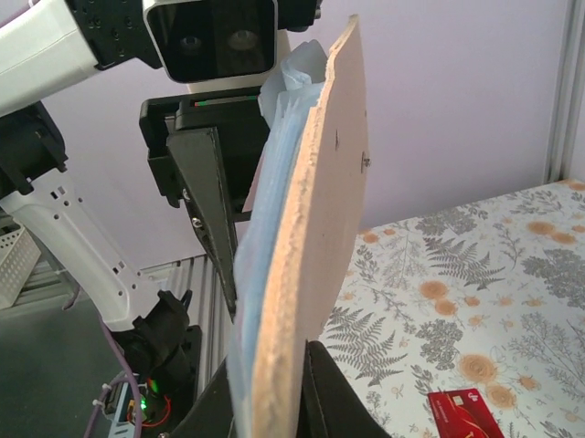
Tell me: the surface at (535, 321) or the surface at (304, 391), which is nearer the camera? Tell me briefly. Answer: The surface at (304, 391), I think.
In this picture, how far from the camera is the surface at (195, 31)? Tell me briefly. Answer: Roughly 14.0 cm.
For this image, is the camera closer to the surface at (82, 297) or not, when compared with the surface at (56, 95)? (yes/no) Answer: no
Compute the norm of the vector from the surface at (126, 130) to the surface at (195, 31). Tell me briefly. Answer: Approximately 59.8 cm.
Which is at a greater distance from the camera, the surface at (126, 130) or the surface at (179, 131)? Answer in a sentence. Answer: My answer is the surface at (126, 130).
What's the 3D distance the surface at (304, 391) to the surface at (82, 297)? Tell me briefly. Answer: About 83.9 cm, straight-line.
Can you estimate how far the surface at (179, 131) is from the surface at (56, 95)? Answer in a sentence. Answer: It comes to 60.5 cm.
